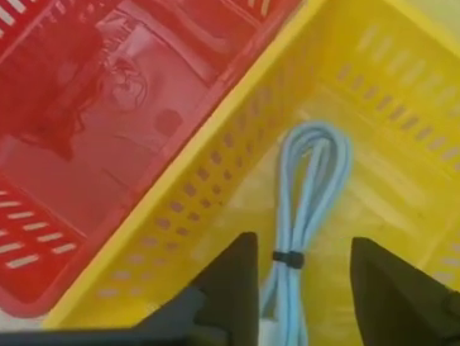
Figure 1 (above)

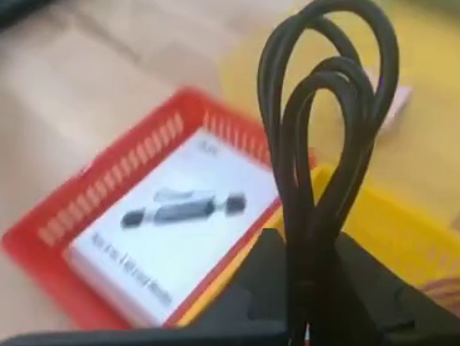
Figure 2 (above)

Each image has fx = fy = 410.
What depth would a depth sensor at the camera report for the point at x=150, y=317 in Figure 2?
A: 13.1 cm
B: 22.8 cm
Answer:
B
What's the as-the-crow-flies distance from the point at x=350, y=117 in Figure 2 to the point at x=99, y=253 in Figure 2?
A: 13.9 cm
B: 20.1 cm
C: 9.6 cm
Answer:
B
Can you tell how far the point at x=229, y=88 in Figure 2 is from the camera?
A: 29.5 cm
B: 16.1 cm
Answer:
A
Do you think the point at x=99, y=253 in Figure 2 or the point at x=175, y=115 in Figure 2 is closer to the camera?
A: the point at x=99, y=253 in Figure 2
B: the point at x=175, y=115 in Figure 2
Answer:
A
